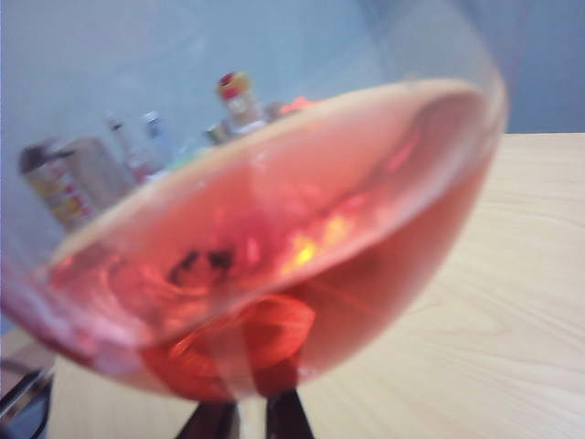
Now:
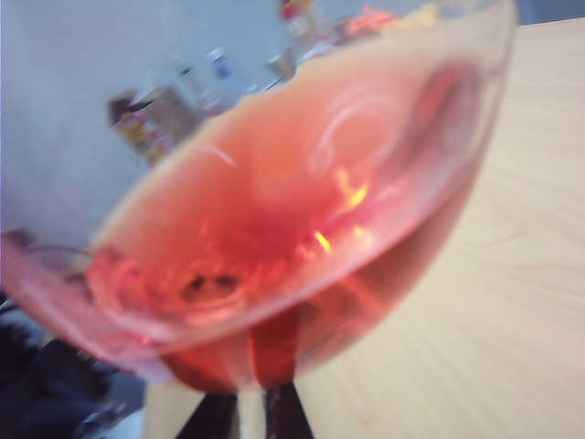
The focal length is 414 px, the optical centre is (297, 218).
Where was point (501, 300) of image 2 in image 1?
[423, 363]
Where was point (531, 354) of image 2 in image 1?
[453, 410]
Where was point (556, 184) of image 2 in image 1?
[458, 264]
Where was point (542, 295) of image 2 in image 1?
[457, 358]
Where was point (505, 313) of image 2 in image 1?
[427, 374]
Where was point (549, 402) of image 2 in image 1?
out of view
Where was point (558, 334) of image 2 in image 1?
[473, 391]
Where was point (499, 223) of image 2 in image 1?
[415, 296]
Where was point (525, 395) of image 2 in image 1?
out of view
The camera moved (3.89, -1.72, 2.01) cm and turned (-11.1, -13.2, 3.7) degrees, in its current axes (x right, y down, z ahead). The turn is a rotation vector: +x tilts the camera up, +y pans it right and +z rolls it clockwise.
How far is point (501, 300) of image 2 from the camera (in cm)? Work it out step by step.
Same point in image 1: (423, 363)
Lens distortion: small
With the camera's turn undone = (423, 363) rotated by (11.1, 13.2, -3.7) degrees = (535, 276)
Shift in x = 535 - 501 = 34 px
Pixels from centre = 535 - 297 = 238 px
Depth = (focal length * move right - pixels from centre * move ahead) / shift = (414 * 3.89 - 238 * 2.01) / 34 = (1610.46 - 478.38) / 34 = 1132.08 / 34 = 33.3 cm
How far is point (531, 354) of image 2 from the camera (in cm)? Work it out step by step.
Same point in image 1: (453, 410)
Lens distortion: small
With the camera's turn undone = (453, 410) rotated by (11.1, 13.2, -3.7) degrees = (569, 323)
Shift in x = 569 - 531 = 38 px
Pixels from centre = 569 - 297 = 272 px
Depth = (focal length * move right - pixels from centre * move ahead) / shift = (414 * 3.89 - 272 * 2.01) / 38 = (1610.46 - 546.72) / 38 = 1063.74 / 38 = 28.0 cm
